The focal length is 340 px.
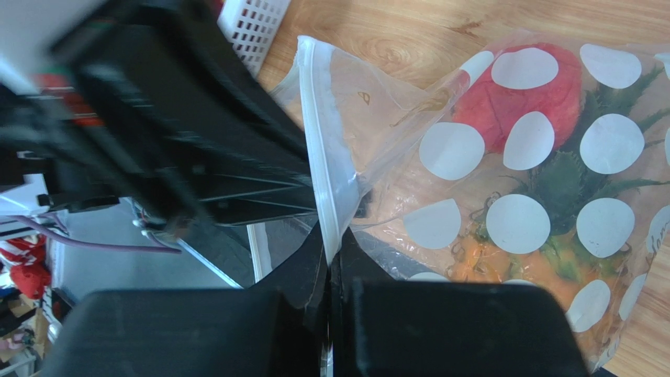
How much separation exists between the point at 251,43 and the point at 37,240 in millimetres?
774

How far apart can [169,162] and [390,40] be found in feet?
0.79

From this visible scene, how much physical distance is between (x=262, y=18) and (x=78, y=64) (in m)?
0.25

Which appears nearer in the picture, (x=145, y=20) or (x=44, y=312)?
(x=145, y=20)

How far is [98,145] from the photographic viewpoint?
0.399ft

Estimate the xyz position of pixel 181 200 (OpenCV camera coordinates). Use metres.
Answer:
(-0.070, 0.006, 0.159)

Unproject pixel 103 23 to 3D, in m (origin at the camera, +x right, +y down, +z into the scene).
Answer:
(-0.069, -0.050, 0.102)

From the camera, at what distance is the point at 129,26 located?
0.10m

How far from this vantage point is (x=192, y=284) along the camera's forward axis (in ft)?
1.64

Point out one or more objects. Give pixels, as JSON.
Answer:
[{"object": "red berry", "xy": [519, 106]}, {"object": "green leafy sprig", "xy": [574, 185]}, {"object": "bag", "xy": [472, 157]}]

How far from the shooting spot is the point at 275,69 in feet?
1.21

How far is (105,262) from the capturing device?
627mm

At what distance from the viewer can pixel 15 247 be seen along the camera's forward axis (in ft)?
2.40

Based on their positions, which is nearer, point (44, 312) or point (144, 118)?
point (144, 118)

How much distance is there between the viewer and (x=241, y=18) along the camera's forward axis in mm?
281

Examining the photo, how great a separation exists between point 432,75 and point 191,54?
0.735ft

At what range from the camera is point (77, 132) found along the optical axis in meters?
0.12
